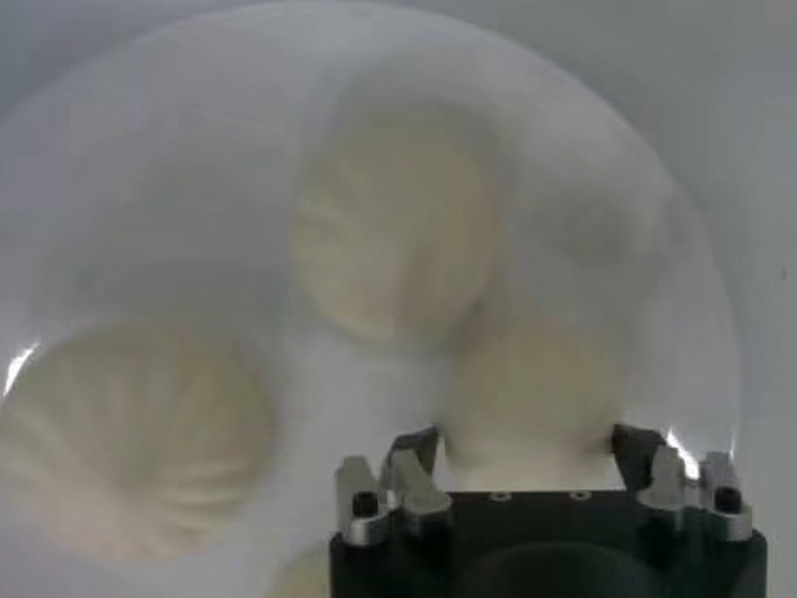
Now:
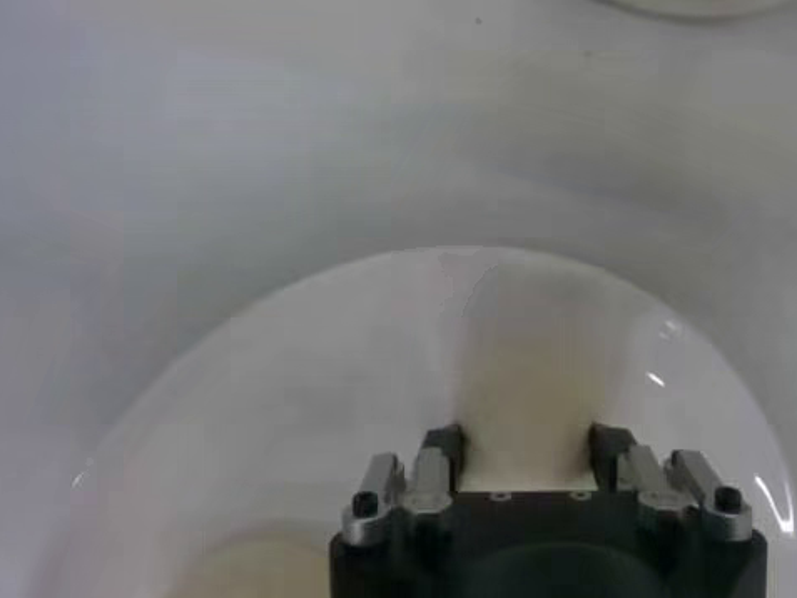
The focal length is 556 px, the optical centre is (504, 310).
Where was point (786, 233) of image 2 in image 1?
[735, 59]
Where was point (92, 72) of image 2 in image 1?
out of view
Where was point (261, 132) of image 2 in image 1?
out of view
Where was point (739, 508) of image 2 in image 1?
on the gripper
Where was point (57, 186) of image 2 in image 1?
out of view
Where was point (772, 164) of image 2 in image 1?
out of view
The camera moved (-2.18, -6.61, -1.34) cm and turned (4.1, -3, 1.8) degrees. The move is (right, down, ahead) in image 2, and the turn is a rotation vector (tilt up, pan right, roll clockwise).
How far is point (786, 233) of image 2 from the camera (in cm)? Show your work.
In image 1: (735, 59)
Lens distortion: small
Corrected for the turn = (735, 59) rotated by (-4.1, 3, -1.8) degrees = (755, 93)
Parallax in y = 93 - 233 = -140 px
Pixels from centre = 93 - 310 = -217 px
Depth = (focal length * move down - pixels from centre * move ahead) / parallax = (556 * (-6.61) - (-217) * (-1.34)) / (-140) = (-3675.16 - 290.78) / (-140) = -3965.94 / (-140) = 28.3 cm
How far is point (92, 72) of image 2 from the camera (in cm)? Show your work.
In image 1: out of view, so can't triangulate
Depth: about 21.2 cm
